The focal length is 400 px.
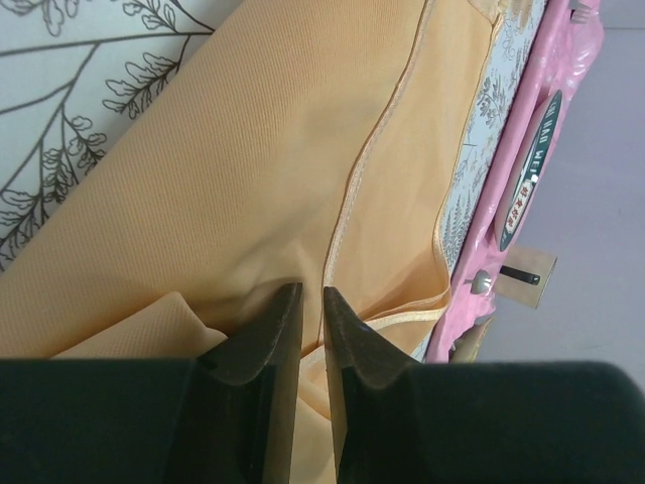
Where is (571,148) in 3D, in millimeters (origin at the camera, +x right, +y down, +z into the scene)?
(464, -175, 705)

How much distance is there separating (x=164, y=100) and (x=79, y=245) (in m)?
0.03

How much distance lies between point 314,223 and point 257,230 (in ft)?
0.13

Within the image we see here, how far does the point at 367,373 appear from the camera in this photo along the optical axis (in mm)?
68

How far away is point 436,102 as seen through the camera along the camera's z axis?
0.691 feet

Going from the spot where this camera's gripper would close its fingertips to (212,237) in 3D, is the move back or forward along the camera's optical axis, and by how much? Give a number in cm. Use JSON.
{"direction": "back", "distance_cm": 5.0}

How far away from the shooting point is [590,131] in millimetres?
690

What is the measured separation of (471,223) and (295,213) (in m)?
0.32

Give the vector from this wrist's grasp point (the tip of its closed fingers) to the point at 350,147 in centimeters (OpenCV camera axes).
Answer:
(1.5, -5.6, 0.3)

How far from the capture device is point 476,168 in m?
0.34

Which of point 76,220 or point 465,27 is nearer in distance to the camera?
point 76,220

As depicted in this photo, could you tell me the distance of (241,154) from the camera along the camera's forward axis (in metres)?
0.10

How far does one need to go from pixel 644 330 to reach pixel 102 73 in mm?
863

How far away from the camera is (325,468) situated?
197 millimetres

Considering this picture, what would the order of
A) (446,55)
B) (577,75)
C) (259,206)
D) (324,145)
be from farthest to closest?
(577,75) → (446,55) → (324,145) → (259,206)

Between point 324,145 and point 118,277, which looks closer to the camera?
point 118,277

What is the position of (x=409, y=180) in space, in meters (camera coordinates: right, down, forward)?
(0.052, -0.036, 0.218)

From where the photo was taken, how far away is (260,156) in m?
0.10

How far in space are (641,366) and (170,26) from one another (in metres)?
0.87

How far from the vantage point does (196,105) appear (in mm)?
85

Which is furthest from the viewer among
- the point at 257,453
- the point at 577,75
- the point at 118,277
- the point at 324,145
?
the point at 577,75

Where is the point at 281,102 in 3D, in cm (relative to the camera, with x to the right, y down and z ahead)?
(-0.9, -3.7, 10.2)

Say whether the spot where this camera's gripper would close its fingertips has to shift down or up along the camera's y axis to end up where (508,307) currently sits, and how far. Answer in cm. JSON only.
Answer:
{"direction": "down", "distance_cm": 10.3}

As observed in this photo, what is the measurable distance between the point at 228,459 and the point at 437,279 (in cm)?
24.6

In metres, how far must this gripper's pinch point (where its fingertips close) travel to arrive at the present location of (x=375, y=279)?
0.08

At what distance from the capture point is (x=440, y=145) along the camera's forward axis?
239 millimetres

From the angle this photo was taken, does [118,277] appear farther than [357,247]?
No
